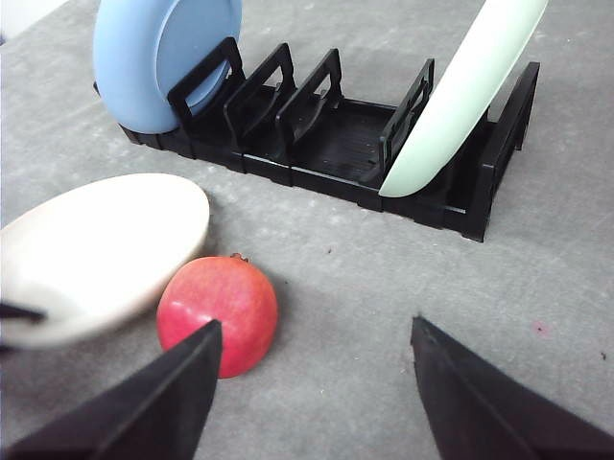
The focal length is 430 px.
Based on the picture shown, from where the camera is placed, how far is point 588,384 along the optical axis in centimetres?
25.7

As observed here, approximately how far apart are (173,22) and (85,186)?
0.590ft

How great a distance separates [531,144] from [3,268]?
0.480m

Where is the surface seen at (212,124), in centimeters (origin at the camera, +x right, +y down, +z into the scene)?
(-10.9, -11.1, 46.0)

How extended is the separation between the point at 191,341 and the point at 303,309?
22.1cm

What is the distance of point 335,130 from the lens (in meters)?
0.436

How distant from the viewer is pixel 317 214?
0.381m

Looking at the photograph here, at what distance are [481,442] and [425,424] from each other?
19.7 centimetres

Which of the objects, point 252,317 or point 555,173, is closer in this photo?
point 252,317

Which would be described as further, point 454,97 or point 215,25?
point 215,25

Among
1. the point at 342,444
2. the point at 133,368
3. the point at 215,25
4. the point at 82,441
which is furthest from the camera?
the point at 215,25

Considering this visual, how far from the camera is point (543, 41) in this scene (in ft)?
1.524

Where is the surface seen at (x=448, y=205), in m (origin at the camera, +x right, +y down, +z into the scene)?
(0.101, -0.018, 0.330)

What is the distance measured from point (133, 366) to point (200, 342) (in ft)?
0.834

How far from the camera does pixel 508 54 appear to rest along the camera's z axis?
0.221m

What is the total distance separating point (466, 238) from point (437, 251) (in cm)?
2.5

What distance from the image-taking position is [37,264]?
0.409 meters

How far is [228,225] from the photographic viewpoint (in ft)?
1.294

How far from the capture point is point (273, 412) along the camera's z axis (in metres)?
0.284

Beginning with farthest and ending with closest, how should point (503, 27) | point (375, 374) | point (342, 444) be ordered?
1. point (375, 374)
2. point (342, 444)
3. point (503, 27)

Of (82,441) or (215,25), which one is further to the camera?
(215,25)

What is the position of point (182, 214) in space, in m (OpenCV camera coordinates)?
(-0.125, -0.014, 0.411)

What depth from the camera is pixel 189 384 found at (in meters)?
0.098
